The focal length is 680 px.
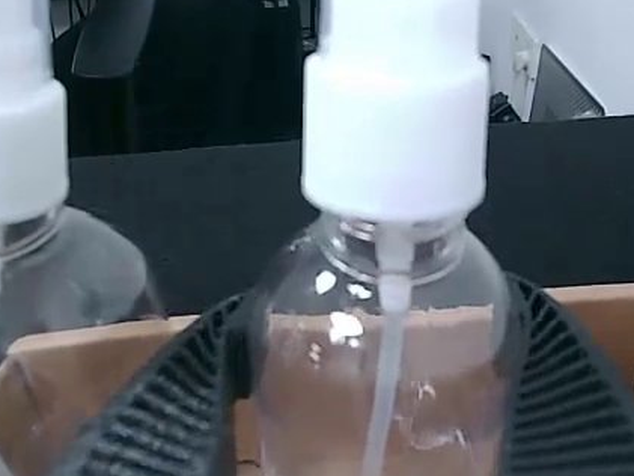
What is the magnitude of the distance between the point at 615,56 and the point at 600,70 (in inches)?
1.90

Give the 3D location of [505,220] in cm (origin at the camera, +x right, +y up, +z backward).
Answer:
(7.2, 0.6, -25.6)

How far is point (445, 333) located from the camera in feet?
0.335

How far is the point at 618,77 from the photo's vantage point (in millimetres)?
916

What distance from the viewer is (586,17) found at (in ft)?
3.207

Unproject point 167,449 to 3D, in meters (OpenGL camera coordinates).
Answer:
(-0.019, -0.027, -0.093)

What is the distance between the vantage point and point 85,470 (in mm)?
89

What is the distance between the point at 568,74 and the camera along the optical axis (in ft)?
3.524

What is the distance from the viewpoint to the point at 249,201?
0.274 metres

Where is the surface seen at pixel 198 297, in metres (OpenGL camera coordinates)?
(-0.040, -0.020, -0.238)

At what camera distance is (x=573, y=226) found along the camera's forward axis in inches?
9.85

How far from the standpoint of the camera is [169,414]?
9.8 centimetres

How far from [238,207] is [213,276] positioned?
0.038m

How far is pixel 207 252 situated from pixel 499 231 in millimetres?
108

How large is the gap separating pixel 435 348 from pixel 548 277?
14.4cm

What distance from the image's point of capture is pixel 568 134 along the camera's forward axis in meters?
0.293

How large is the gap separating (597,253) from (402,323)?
163 mm
